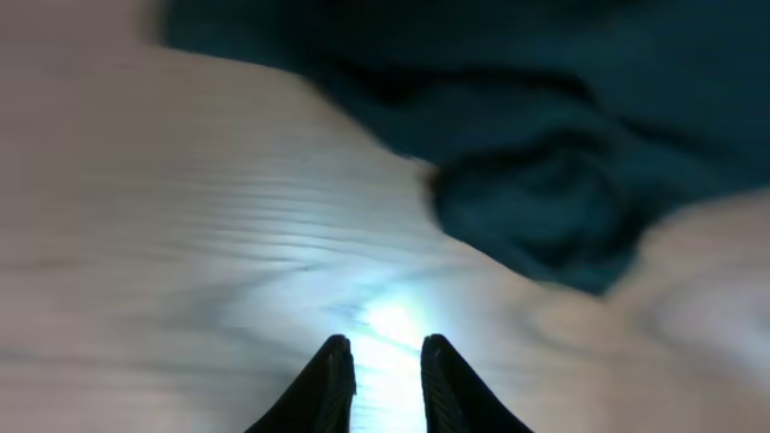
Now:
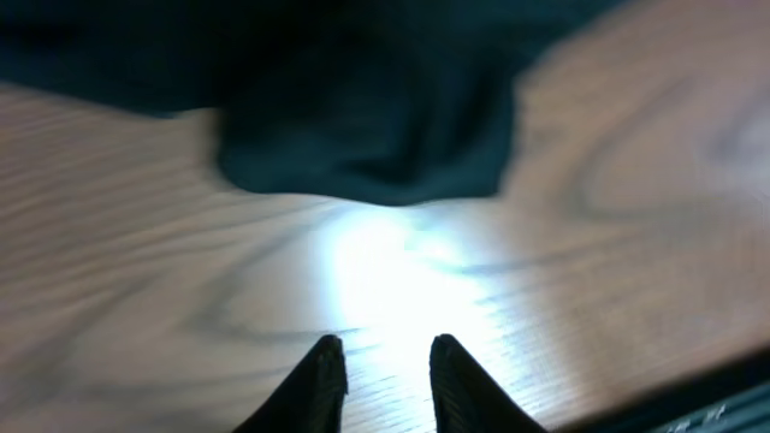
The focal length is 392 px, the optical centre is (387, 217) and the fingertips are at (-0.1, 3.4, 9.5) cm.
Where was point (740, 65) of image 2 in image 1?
out of view
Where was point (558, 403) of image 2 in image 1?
out of view
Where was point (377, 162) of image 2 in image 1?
[538, 245]
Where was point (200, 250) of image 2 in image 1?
[372, 258]
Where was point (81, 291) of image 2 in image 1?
[274, 255]
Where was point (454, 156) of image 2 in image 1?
[596, 259]
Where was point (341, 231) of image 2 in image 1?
[480, 281]
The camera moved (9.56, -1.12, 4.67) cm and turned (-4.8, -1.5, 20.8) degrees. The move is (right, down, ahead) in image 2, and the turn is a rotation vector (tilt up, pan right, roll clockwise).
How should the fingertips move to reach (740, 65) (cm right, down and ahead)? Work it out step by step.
Same point in image 1: out of view, so can't triangulate
Depth ~ 20.8 cm
Right of the camera ~ 19.0 cm
Down from the camera ~ -8.2 cm
From the fingertips = (right, down, depth) - fingertips = (19.0, -8.2, 20.8) - (-0.1, 3.4, 9.5) = (19.1, -11.6, 11.3) cm
Would closing now pinch that exact spot? no
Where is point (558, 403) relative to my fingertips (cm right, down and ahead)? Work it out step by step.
Same point in image 1: out of view, so can't triangulate
Depth ~ 25.7 cm
Right of the camera ~ 11.3 cm
Down from the camera ~ 12.4 cm
From the fingertips = (right, down, depth) - fingertips = (11.3, 12.4, 25.7) - (-0.1, 3.4, 9.5) = (11.4, 9.0, 16.2) cm
Would closing now pinch that exact spot? no
